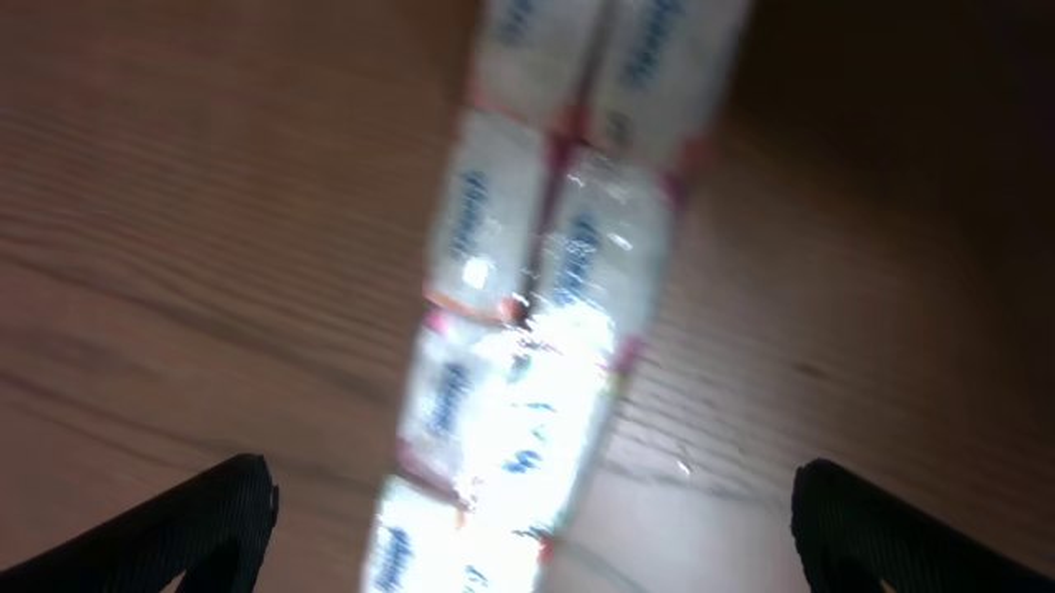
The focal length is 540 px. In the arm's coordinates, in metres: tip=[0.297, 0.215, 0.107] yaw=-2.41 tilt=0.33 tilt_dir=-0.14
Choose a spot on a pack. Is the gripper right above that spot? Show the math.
Pack: at (544, 313)
Spot straight below the gripper: (571, 380)
Error right in the picture: about -0.007 m
Error up in the picture: about 0.019 m
Picture right, in the arm's axes = (cos(yaw), sin(yaw)) = (cos(-2.41), sin(-2.41)) = (-0.744, -0.668)
Picture up, in the arm's axes = (-sin(yaw), cos(yaw)) = (0.668, -0.744)
Move = error right * picture right + error up * picture up = -0.007 * (-0.744, -0.668) + 0.019 * (0.668, -0.744) = (0.018, -0.009) m
New position = tip + move = (0.297, 0.215) + (0.018, -0.009) = (0.315, 0.206) m
Length of the move = sqrt(0.018^2 + (-0.009)^2) = 0.02012 m
Lined up (within 0.02 m)? 0.02012 >= 0.02, so no
